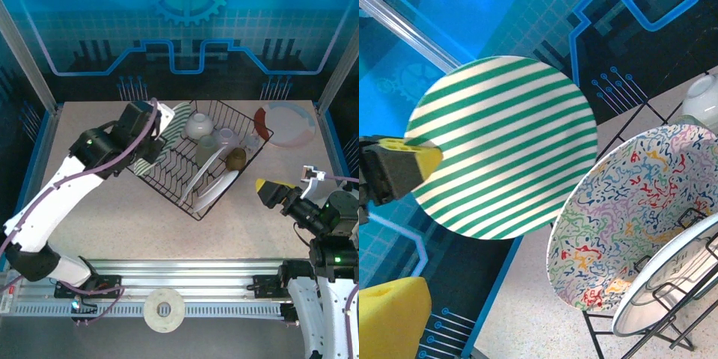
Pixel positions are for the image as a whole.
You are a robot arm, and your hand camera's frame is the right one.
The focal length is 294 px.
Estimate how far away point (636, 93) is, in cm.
77.6
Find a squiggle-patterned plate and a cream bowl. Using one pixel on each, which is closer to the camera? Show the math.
Squiggle-patterned plate: pixel (643, 217), depth ≈ 33.4 cm
Cream bowl: pixel (714, 100), depth ≈ 45.6 cm
Compare the depths: 33.4 < 45.6
Closer to the camera: squiggle-patterned plate
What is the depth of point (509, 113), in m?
0.348
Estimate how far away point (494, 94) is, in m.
0.336
